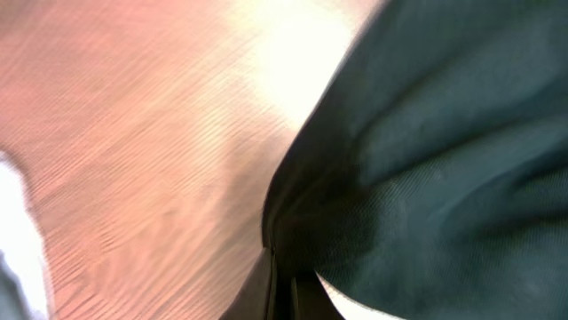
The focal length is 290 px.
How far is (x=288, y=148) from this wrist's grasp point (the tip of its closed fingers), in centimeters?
19.4

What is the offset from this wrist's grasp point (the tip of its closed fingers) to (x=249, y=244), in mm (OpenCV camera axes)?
(-35, 52, 199)

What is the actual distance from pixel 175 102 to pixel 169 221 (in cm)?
12.2

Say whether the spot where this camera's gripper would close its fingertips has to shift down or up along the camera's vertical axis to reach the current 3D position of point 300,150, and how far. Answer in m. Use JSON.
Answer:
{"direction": "up", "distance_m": 0.044}

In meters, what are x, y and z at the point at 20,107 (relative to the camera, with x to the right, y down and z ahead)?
(-0.275, -0.056, 0.297)

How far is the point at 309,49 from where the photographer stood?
275 millimetres

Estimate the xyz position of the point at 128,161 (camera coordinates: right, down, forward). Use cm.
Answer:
(-16.1, 0.0, 29.5)

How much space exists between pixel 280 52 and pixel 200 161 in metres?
0.132

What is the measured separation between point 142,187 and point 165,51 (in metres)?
0.139

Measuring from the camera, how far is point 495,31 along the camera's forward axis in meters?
0.251

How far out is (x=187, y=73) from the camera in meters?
0.284

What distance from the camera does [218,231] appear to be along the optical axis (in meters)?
0.295

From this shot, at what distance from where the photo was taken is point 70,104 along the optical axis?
0.294 meters

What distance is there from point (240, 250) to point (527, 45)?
0.323 meters

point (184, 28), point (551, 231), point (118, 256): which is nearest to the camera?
point (551, 231)

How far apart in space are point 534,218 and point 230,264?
10.92 inches

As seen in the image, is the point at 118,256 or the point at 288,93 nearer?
the point at 288,93

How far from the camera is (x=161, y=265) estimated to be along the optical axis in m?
0.302

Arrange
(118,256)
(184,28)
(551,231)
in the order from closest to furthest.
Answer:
1. (551,231)
2. (184,28)
3. (118,256)

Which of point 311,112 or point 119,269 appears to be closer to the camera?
point 311,112

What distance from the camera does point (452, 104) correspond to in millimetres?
250

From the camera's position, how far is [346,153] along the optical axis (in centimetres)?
25.8

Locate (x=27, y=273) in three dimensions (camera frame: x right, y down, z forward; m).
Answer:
(-0.267, 0.116, 0.296)

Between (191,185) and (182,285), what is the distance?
0.108 metres

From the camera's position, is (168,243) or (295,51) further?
(168,243)

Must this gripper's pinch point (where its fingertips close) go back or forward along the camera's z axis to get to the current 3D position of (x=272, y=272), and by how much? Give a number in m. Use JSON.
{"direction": "back", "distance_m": 0.020}

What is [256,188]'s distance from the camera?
0.289 meters
